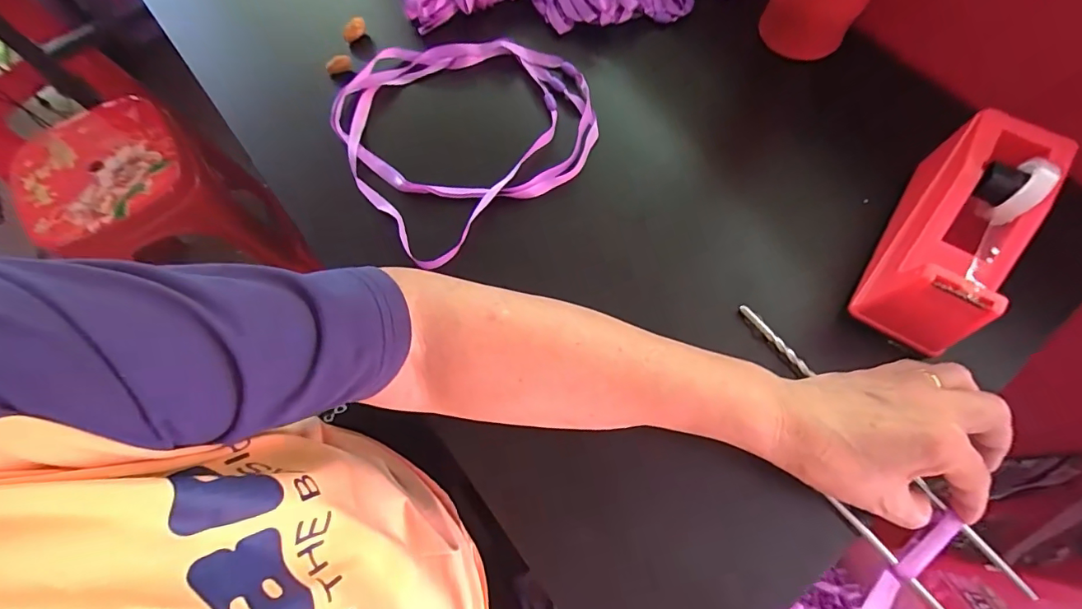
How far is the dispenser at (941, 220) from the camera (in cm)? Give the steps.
Edges: (1020, 119), (907, 346)
Physical size ≈ 16.4 cm
Apparent size = √((1020 - 907)² + (346 - 119)²) = 254 px
Focal length ≈ 470 px
Depth = focal length × physical size / apparent size = 470 × 16.4 / 254 = 30.3 cm
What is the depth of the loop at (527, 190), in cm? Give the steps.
Edges: (368, 202), (573, 64)
Physical size ≈ 21.2 cm
Apparent size = √((573 - 368)² + (202 - 64)²) = 247 px
Depth = focal length × physical size / apparent size = 470 × 21.2 / 247 = 40.3 cm
